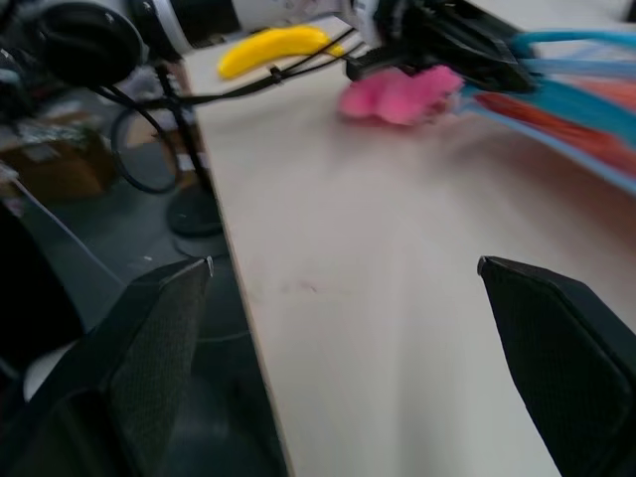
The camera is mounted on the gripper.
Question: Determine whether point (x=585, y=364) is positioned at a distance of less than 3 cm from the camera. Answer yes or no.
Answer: No.

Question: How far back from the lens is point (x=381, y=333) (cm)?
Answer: 19.2

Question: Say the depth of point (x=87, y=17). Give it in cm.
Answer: 25.1

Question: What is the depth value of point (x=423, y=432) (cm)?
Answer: 15.4

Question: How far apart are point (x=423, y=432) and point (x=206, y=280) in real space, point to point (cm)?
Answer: 11.0

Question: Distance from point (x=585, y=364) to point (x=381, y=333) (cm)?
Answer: 13.3

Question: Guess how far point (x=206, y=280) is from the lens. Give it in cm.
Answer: 10.3

